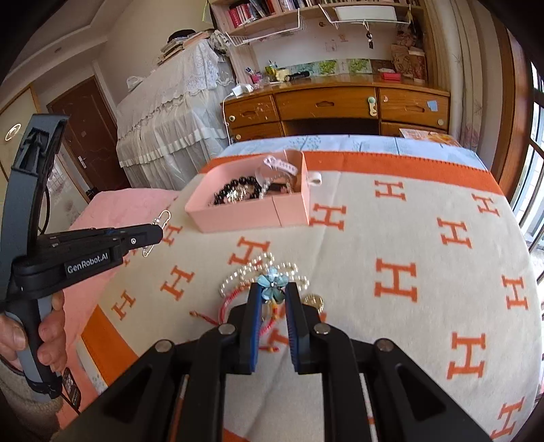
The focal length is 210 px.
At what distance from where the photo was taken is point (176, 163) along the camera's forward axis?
1.38 meters

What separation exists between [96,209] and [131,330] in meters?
1.39

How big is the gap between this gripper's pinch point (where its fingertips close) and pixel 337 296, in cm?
8.7

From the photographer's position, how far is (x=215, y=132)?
1.16 m

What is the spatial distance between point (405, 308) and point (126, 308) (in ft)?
1.18

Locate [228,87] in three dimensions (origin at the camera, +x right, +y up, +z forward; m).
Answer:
(-0.289, 0.951, 1.086)

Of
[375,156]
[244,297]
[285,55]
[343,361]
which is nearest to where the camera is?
[343,361]

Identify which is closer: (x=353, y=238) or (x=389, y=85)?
(x=353, y=238)

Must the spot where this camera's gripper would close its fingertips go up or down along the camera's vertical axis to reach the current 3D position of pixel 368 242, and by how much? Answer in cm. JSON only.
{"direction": "up", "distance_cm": 2.7}

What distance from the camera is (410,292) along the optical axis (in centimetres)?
16.3

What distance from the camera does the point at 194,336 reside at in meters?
0.19

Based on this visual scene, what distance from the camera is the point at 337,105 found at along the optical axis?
0.77 meters

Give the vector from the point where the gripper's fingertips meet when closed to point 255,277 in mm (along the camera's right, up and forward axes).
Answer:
(-21, -12, 99)

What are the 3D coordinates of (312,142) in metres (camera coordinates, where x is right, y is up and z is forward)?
(0.090, 0.207, 0.434)

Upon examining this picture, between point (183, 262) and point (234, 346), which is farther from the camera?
point (183, 262)

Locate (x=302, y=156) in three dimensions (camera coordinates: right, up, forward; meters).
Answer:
(0.044, 0.116, 0.292)

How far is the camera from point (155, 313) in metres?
0.23

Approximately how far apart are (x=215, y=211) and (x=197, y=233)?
0.07 meters

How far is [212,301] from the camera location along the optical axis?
220 millimetres

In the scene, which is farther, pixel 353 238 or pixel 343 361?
pixel 353 238

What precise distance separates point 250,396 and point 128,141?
2.17 m

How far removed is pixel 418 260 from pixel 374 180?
154 mm

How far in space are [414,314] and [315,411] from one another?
0.12 metres

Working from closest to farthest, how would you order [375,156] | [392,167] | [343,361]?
[343,361]
[392,167]
[375,156]

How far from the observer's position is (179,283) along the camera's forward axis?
25.3 centimetres

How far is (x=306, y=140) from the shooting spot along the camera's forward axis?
1.474 ft

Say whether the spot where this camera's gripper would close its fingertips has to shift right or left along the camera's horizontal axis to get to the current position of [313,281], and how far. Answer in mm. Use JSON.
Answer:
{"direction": "right", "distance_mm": 40}
